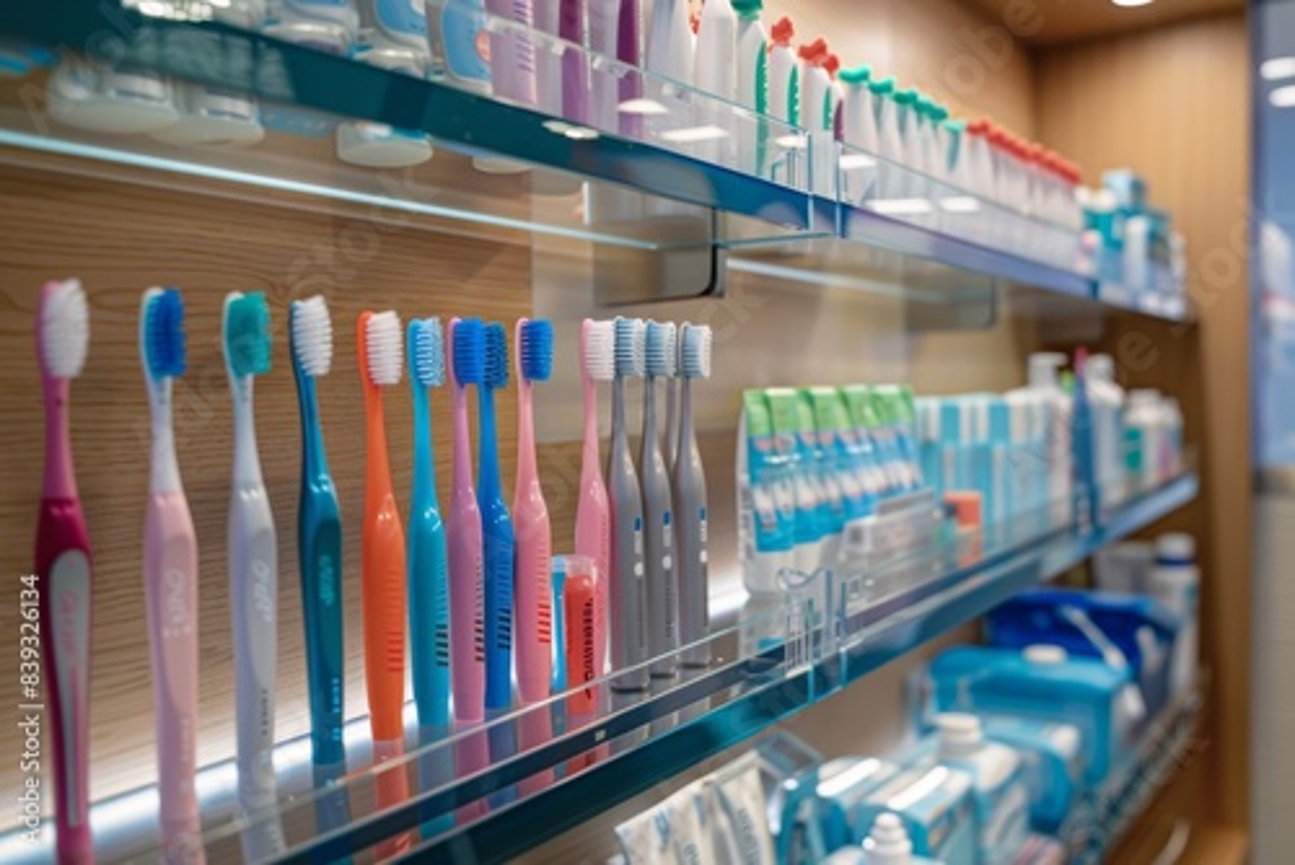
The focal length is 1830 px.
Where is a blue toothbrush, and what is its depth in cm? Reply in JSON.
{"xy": [319, 560], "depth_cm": 67.2}
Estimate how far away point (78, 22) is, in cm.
59.1
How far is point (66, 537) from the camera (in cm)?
61.7
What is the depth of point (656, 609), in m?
0.802
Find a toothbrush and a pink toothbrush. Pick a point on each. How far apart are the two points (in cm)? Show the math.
Toothbrush: pixel (382, 571), depth ≈ 69.4 cm
Pink toothbrush: pixel (467, 563), depth ≈ 71.8 cm
Difference in the image plane ≈ 3.0 cm
Depth difference = 71.8 - 69.4 = 2.4 cm
Straight-line distance = sqrt(difference in the image plane^2 + depth difference^2) = sqrt(3.0^2 + 2.4^2) = 3.8 cm
